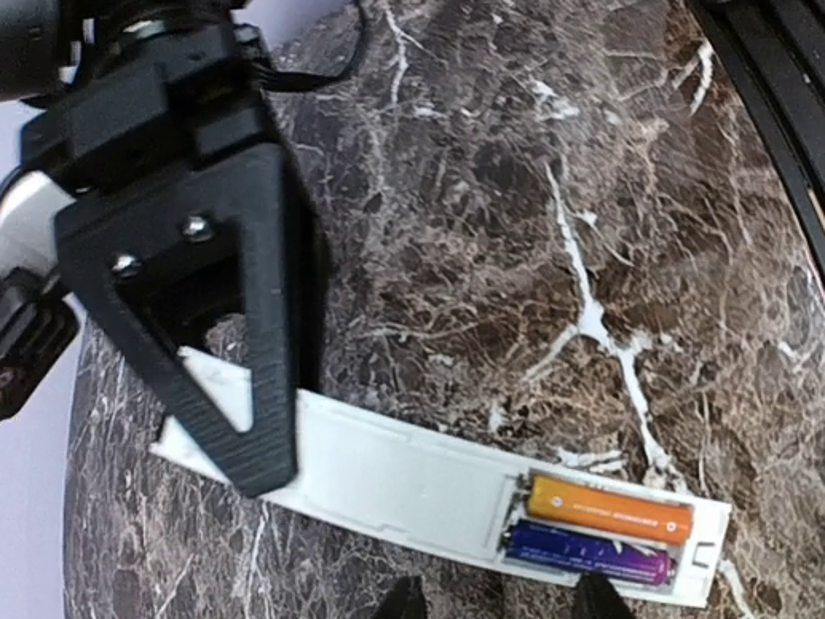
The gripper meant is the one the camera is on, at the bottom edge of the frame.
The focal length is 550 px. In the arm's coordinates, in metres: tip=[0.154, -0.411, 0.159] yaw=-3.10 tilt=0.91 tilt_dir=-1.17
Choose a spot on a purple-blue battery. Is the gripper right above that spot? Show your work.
Purple-blue battery: pixel (535, 543)
Spot straight below the gripper: (558, 579)
Gap right in the image: about -0.005 m
Gap up in the image: about 0.009 m
Image right, in the arm's axes = (cos(yaw), sin(yaw)) = (cos(-3.10), sin(-3.10)) = (-0.999, -0.042)
Image up, in the arm's axes = (-sin(yaw), cos(yaw)) = (0.042, -0.999)
Move = gap right * image right + gap up * image up = -0.005 * (-0.999, -0.042) + 0.009 * (0.042, -0.999) = (0.005, -0.009) m
Target = tip + move = (0.154, -0.411) + (0.005, -0.009) = (0.159, -0.420) m
Distance to move = sqrt(0.005^2 + (-0.009)^2) = 0.010 m
Lined up (within 0.02 m)? 0.010 < 0.02, so yes
